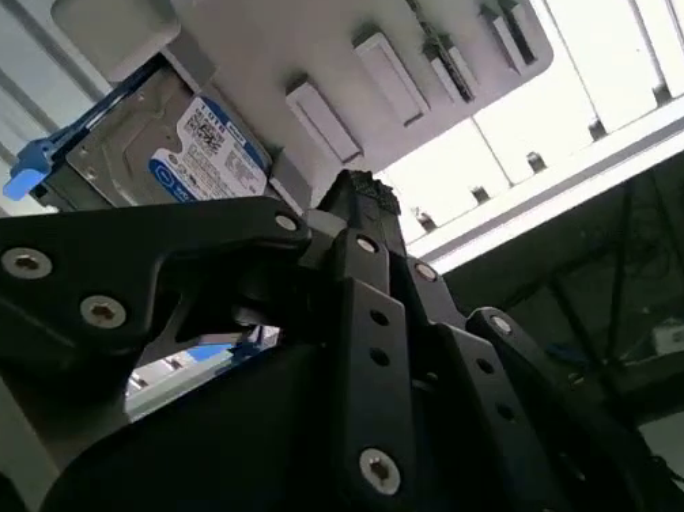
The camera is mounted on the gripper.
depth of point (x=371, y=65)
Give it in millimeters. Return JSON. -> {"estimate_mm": 289}
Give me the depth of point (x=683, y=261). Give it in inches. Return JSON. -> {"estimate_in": 53.4}
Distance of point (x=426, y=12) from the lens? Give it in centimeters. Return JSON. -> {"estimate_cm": 27.9}
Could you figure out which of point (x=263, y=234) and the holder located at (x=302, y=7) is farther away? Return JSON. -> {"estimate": "holder located at (x=302, y=7)"}
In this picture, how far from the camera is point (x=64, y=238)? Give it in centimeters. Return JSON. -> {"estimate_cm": 7.7}
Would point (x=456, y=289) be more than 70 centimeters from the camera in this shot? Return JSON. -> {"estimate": true}
